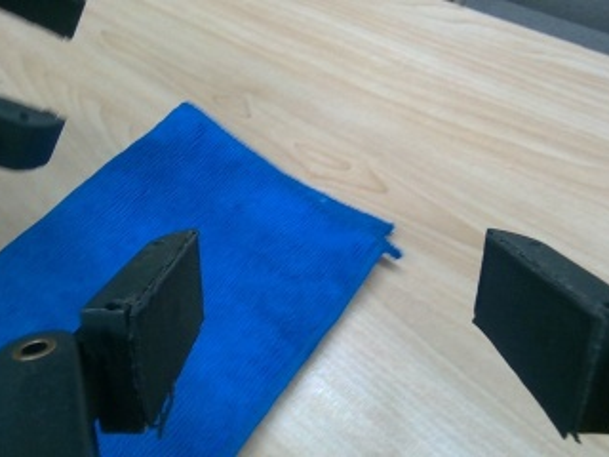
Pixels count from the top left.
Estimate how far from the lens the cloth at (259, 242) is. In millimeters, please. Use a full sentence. The cloth at (259, 242) is at a depth of 205 millimeters.
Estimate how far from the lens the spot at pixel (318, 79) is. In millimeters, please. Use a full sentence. The spot at pixel (318, 79) is at a depth of 276 millimeters.
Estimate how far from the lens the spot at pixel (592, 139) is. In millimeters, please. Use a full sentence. The spot at pixel (592, 139) is at a depth of 239 millimeters.
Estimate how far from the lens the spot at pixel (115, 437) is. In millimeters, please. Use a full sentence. The spot at pixel (115, 437) is at a depth of 161 millimeters.
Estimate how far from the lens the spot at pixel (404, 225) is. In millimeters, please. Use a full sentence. The spot at pixel (404, 225) is at a depth of 212 millimeters.
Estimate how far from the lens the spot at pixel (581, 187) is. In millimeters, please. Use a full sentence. The spot at pixel (581, 187) is at a depth of 222 millimeters.
